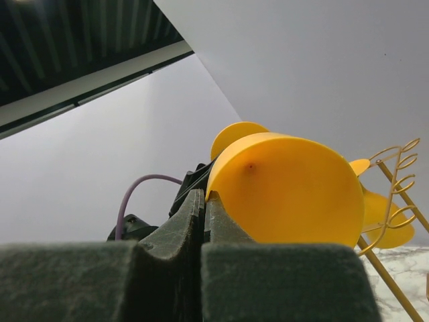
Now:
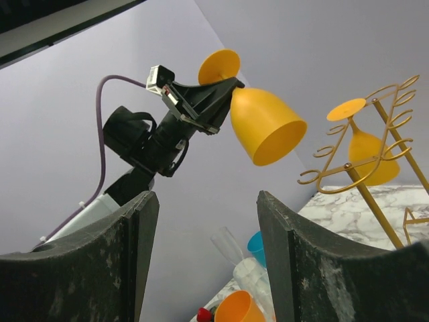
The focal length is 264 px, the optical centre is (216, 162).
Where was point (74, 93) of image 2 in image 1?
[90, 150]
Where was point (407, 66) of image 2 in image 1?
[409, 128]
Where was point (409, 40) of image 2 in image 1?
[407, 105]
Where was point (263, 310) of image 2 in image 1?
out of view
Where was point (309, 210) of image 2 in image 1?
hidden
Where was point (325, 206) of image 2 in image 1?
hidden
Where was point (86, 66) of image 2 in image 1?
[104, 126]
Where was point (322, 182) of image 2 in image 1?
hidden
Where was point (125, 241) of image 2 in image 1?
on the gripper
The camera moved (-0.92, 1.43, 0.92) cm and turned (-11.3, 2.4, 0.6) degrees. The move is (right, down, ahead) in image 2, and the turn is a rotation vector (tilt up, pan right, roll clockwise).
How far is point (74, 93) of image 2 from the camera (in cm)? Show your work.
Match in image 1: (90, 150)
Lens distortion: small
With the camera's turn undone = (90, 150) rotated by (11.3, -2.4, -0.6) degrees = (72, 97)
Disparity in y = 97 - 93 = 4 px, too small to triangulate
Estimated depth ≈ 78.8 cm
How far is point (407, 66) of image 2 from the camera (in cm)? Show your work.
Match in image 1: (409, 128)
Lens distortion: small
With the camera's turn undone = (409, 128) rotated by (11.3, -2.4, -0.6) degrees = (400, 73)
Disparity in x = 400 - 407 = -7 px, too small to triangulate
Estimated depth ≈ 56.4 cm
